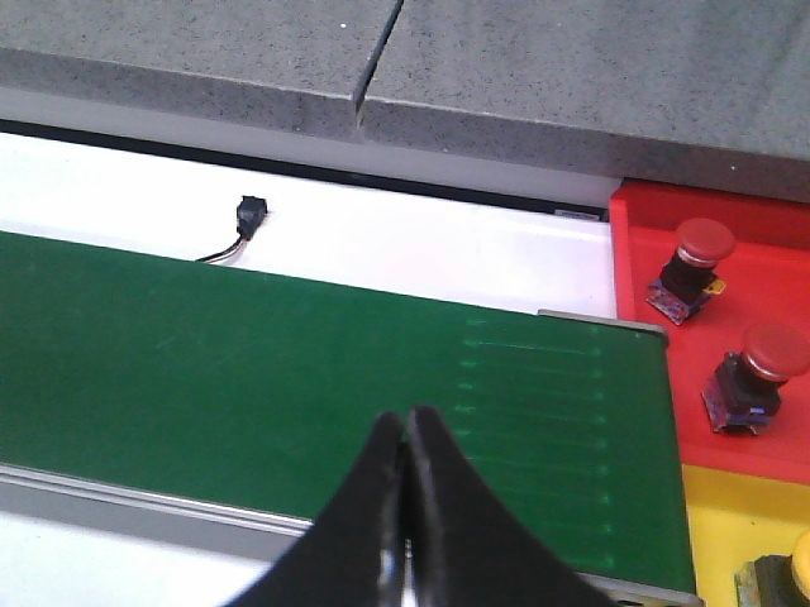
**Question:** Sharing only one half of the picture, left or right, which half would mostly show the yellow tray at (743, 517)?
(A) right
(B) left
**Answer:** A

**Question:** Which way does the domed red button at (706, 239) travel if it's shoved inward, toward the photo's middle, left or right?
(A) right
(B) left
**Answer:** B

